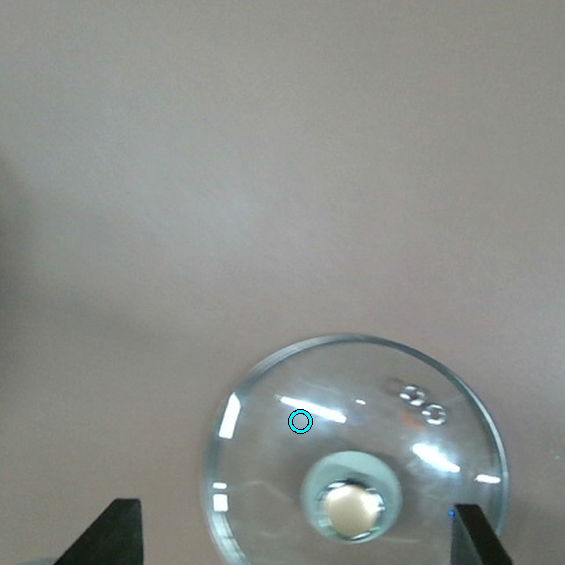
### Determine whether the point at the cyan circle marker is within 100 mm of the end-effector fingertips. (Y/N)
N.

